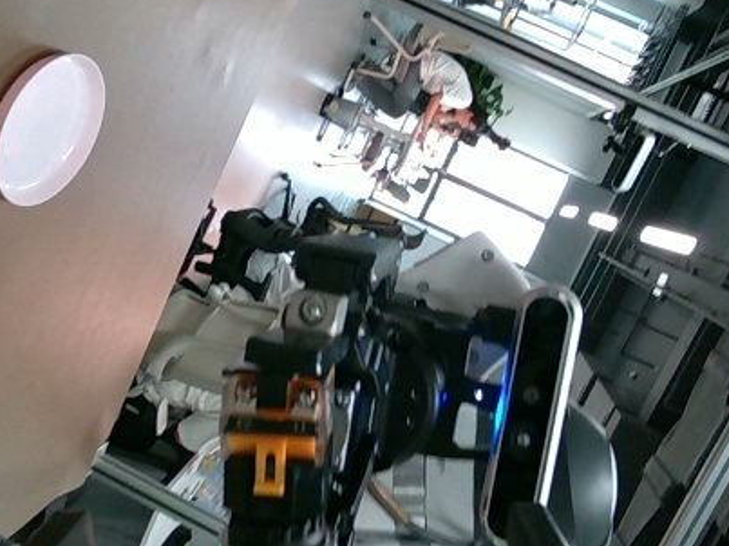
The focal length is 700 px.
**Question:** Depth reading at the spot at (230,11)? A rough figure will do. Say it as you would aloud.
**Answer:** one hundred eleven centimetres

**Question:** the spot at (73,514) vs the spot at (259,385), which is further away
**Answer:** the spot at (259,385)

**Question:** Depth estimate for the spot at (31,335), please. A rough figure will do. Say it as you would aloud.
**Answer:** ninety-seven centimetres

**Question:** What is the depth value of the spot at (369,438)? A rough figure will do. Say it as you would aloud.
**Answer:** twenty-eight centimetres

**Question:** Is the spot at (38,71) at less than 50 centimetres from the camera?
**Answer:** no

